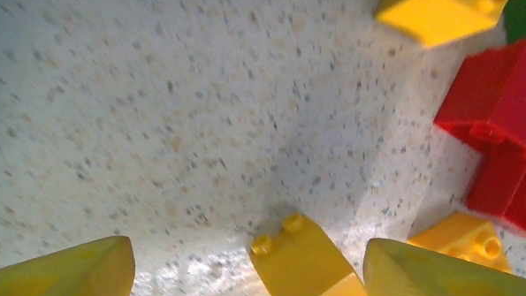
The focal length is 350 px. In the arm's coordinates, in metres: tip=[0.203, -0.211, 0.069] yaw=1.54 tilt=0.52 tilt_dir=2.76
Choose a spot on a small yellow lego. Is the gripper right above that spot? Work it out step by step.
Small yellow lego: pixel (307, 285)
Going straight down, the gripper lands at: (222, 210)
Offset right in the picture ~ 0.029 m
Offset up in the picture ~ -0.023 m
Picture right, in the arm's axes = (cos(yaw), sin(yaw)) = (cos(1.54), sin(1.54)) = (0.031, 1.000)
Picture up, in the arm's axes = (-sin(yaw), cos(yaw)) = (-1.000, 0.031)
Move = offset right * picture right + offset up * picture up = 0.029 * (0.031, 1.000) + (-0.023) * (-1.000, 0.031) = (0.024, 0.028) m
New position = tip + move = (0.203, -0.211) + (0.024, 0.028) = (0.227, -0.183) m
Length of the move = sqrt(0.024**2 + 0.028**2) = 0.037 m
Lined up (within 0.02 m)? 0.037 >= 0.02, so no
